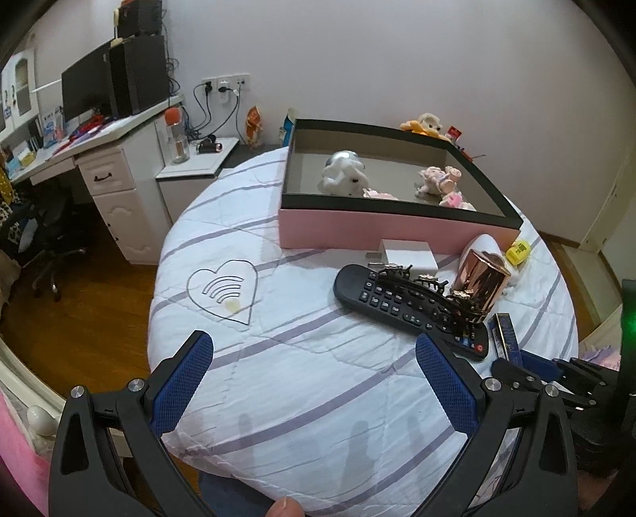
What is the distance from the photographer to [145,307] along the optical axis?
0.93m

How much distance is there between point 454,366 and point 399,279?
11.2cm

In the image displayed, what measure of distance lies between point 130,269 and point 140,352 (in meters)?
0.51

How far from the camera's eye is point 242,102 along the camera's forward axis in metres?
0.98

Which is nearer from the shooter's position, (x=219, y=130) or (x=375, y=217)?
(x=375, y=217)

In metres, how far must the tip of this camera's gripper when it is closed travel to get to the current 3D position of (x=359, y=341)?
0.06

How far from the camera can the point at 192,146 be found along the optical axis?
1041 millimetres

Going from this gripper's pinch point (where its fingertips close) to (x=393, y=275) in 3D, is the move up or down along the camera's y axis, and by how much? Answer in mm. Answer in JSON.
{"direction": "up", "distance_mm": 24}

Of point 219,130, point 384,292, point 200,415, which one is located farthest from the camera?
point 219,130

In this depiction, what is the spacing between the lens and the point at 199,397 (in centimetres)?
13.4

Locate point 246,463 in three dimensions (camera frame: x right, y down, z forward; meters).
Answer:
(-0.040, 0.125, 0.109)

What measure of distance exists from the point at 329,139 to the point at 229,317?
0.32m

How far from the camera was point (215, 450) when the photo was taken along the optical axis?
0.11 m

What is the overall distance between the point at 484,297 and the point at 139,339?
1.15 meters

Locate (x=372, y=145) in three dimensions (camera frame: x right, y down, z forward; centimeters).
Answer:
(10.1, -19.5, 37.0)

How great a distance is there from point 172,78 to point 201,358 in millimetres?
1388

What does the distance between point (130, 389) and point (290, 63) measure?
4.049 feet

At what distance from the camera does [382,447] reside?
0.12 metres

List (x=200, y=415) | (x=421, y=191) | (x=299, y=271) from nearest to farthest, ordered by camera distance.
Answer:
1. (x=200, y=415)
2. (x=299, y=271)
3. (x=421, y=191)

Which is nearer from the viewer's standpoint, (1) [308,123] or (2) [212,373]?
(2) [212,373]

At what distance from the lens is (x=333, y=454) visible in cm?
11.6

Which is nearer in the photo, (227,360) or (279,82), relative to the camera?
(227,360)

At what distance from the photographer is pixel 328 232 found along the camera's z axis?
0.721 feet

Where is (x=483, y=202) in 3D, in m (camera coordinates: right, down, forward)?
(0.245, -0.084, 0.280)

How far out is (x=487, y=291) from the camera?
0.524 feet

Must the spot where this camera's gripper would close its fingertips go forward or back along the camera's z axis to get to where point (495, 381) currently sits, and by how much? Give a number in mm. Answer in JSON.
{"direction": "back", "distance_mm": 69}

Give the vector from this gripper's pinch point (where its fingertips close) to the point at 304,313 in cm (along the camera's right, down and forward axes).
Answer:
(-0.5, 0.5, 5.4)
